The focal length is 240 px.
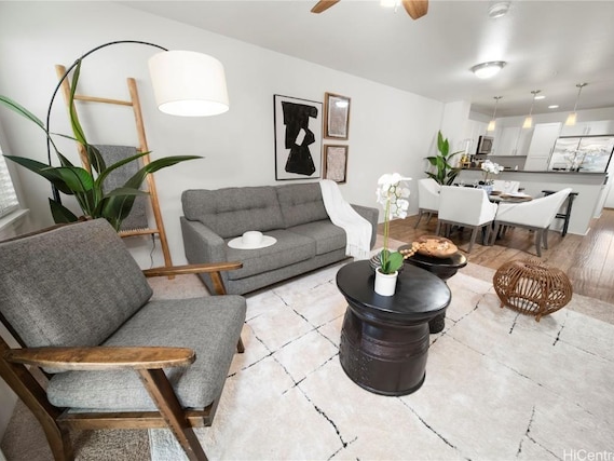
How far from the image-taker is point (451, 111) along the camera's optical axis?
474 cm

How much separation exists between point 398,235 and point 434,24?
8.02 feet

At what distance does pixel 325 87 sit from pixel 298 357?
10.1 ft

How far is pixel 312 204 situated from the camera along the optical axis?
2862 millimetres

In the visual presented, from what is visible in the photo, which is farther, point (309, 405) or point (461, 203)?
point (461, 203)

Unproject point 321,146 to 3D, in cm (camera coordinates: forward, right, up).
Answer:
(324, 19, 112)

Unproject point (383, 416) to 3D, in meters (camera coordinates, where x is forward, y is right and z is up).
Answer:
(1.14, 0.36, -0.87)

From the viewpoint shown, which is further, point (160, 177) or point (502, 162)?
point (502, 162)

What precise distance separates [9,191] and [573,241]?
6103mm

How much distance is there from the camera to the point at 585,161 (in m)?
5.53

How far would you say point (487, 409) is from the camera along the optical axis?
1.16 metres

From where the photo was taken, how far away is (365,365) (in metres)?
1.23

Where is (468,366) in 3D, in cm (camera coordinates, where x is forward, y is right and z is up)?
(139, 93, -78)

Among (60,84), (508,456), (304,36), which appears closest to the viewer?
(508,456)

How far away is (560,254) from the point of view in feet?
9.97

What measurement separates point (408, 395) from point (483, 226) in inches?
116

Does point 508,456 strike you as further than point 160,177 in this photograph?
No

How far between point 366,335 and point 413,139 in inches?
171

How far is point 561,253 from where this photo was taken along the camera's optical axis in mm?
3075

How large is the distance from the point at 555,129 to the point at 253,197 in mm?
7322

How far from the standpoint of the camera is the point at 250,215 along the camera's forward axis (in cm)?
245

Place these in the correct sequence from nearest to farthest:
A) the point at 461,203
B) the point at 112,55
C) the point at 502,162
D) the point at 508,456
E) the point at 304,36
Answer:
1. the point at 508,456
2. the point at 112,55
3. the point at 304,36
4. the point at 461,203
5. the point at 502,162

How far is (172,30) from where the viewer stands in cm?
205
